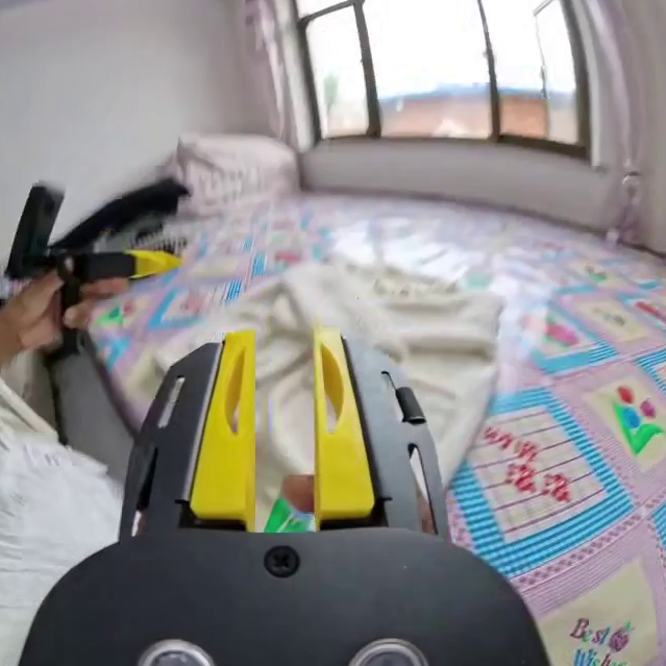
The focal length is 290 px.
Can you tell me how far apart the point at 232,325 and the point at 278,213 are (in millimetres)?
1317

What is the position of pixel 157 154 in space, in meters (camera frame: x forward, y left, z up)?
(1.837, 1.344, 1.449)

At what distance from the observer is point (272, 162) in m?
2.080

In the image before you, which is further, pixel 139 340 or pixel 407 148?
pixel 407 148

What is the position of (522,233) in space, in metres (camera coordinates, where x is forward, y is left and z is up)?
(1.234, -0.921, 0.467)

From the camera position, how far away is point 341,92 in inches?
79.52

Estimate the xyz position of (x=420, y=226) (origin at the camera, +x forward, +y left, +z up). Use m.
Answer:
(1.295, -0.411, 0.484)

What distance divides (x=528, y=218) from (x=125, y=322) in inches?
80.74

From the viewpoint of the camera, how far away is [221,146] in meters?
1.810

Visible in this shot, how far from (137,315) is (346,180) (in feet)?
6.497

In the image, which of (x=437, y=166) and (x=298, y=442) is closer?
(x=298, y=442)

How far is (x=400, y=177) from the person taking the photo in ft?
6.454

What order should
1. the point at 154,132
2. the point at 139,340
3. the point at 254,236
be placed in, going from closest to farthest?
the point at 139,340
the point at 254,236
the point at 154,132

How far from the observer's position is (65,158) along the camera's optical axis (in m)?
1.325

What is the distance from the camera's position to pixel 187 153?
5.603 feet

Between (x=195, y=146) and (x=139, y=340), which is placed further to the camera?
(x=195, y=146)

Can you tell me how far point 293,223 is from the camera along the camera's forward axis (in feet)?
4.754

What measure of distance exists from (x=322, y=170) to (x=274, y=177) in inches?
16.16

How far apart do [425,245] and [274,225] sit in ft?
2.598

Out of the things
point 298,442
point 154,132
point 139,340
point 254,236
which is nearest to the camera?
point 298,442

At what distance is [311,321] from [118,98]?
99.03 inches

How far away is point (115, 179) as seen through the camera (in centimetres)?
167.0

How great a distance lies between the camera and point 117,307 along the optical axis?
81.0 centimetres
